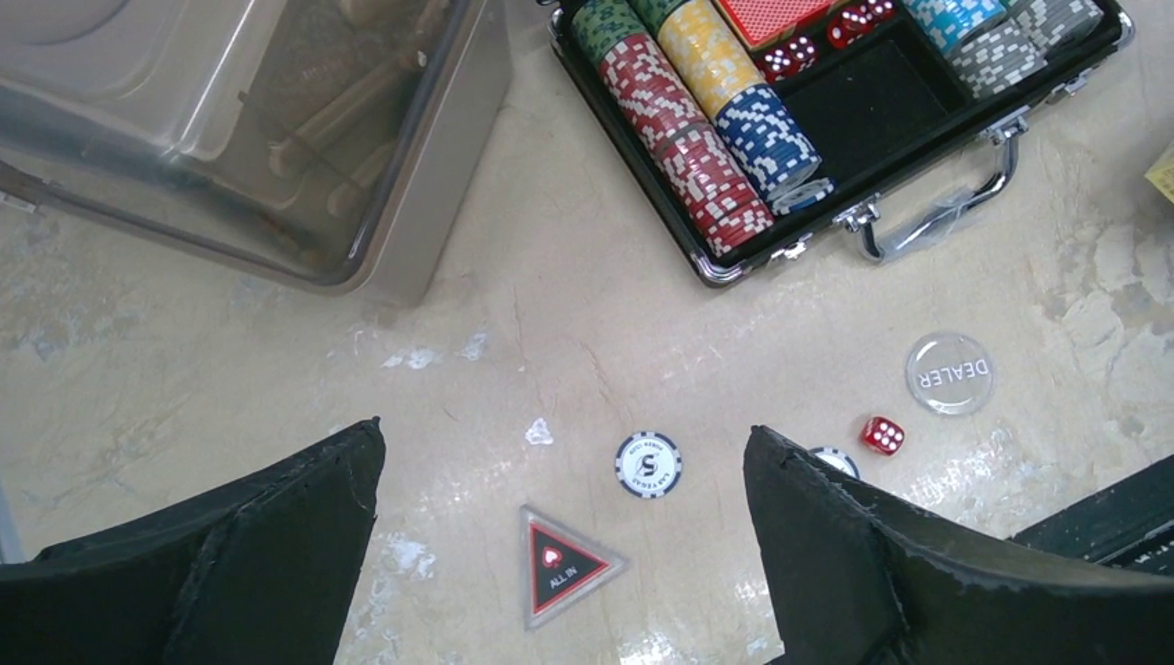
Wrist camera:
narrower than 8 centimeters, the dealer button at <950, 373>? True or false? True.
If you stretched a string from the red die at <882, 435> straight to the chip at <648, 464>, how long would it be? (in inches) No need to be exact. I get 5 inches.
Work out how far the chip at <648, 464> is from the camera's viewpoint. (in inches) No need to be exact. It's 14 inches away.
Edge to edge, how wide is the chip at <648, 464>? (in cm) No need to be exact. I'd estimate 4 centimeters.
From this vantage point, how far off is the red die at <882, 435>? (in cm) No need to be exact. Close to 34 centimeters.
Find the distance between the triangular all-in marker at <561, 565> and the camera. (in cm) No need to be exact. The depth is 35 centimeters.
